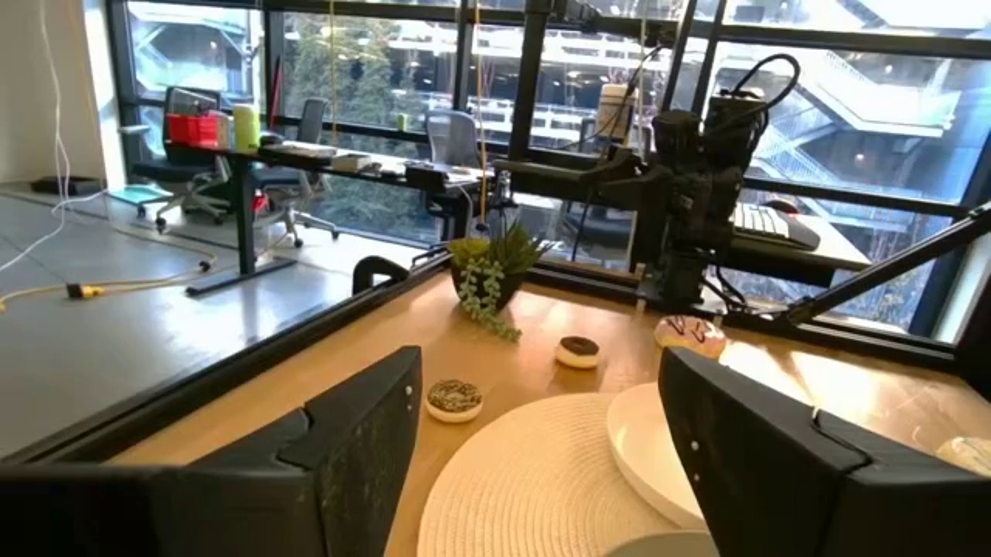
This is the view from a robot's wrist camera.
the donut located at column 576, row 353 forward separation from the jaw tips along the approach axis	39.3 cm
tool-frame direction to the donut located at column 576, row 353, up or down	down
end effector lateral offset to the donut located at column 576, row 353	7.2 cm to the right
